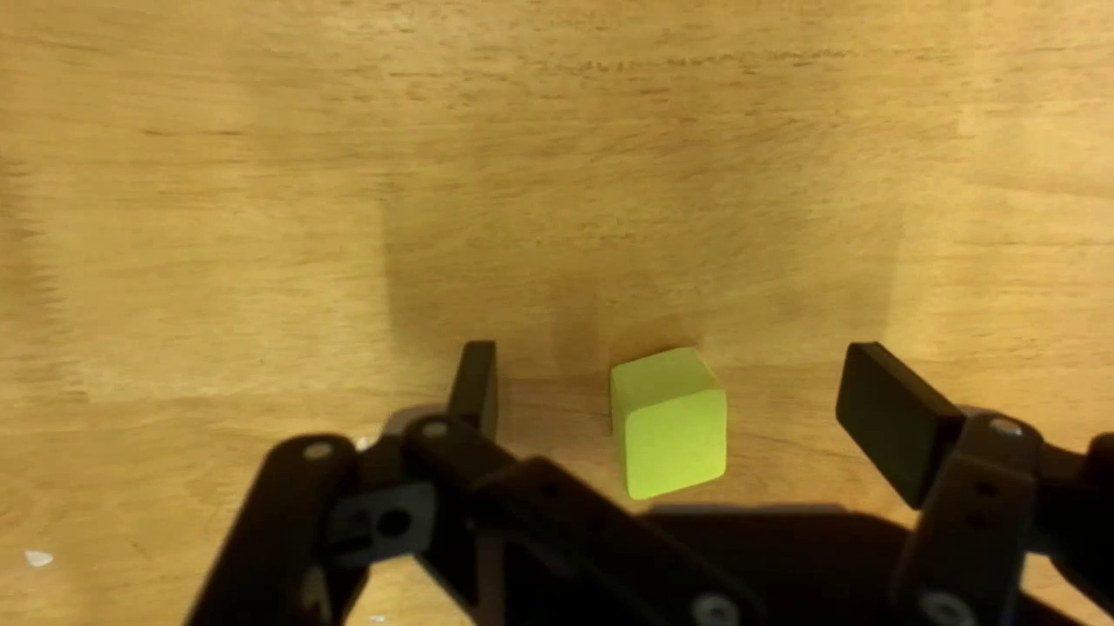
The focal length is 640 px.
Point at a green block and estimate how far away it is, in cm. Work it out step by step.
Pixel: (667, 392)
Edges: (656, 354), (686, 486)
Size in pixels = √((686 - 656)² + (486 - 354)²) = 135 px
Physical size ≈ 4.1 cm
Distance from the camera = focal length · physical size / size in pixels = 640 · 4.1 / 135 = 19.4 cm
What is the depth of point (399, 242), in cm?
18.7
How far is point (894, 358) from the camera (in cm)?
14.5
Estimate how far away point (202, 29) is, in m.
0.17
